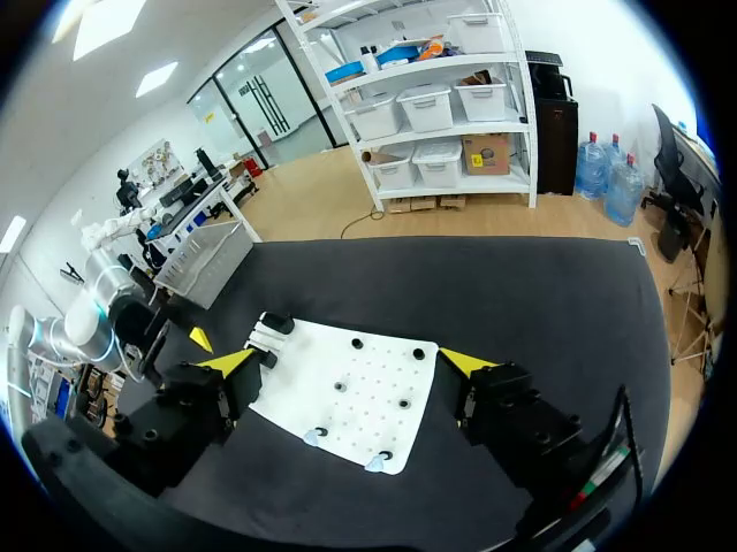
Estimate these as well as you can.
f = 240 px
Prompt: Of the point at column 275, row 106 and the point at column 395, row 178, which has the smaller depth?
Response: The point at column 395, row 178.

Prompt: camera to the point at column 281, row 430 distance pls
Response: 25 cm.

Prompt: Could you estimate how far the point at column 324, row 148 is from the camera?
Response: 356 cm.

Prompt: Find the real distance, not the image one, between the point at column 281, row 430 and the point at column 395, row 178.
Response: 161 cm.

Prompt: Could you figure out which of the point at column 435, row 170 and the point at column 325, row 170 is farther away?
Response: The point at column 325, row 170.

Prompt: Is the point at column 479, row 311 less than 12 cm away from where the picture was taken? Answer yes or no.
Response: No.

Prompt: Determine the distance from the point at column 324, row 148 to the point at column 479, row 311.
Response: 388 cm.

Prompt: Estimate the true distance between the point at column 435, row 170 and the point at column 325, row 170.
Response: 187 cm.

